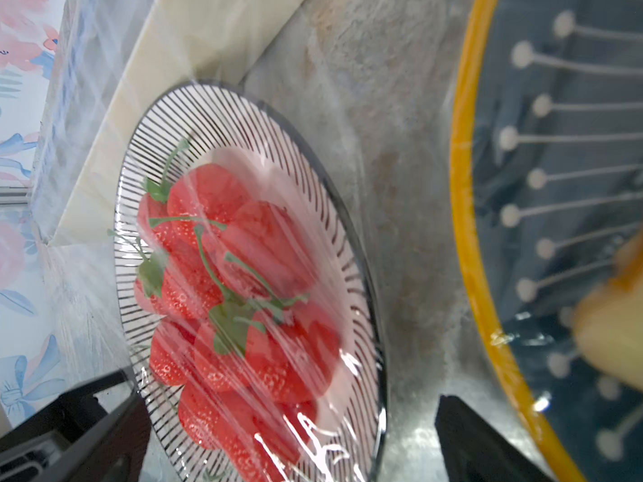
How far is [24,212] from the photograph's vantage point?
2.114 feet

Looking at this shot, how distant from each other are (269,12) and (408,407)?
178 mm

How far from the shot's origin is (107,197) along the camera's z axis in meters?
0.22

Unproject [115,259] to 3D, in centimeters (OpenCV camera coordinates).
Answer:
(-14.4, 1.2, 20.2)

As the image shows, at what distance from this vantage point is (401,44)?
119mm

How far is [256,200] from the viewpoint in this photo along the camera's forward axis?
0.439 feet

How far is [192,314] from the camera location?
0.489 ft

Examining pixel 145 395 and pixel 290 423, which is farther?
pixel 145 395

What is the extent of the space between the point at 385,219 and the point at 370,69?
5.8 centimetres

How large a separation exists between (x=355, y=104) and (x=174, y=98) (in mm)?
87

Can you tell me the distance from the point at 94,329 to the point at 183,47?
1.289 ft

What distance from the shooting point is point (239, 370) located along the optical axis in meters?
0.13

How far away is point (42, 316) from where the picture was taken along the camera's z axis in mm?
612

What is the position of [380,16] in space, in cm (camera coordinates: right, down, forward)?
(2.3, -8.3, 12.2)

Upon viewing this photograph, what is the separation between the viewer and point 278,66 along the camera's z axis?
15.5 centimetres

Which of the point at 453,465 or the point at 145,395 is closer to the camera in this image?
the point at 453,465

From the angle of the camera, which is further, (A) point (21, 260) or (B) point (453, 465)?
(A) point (21, 260)
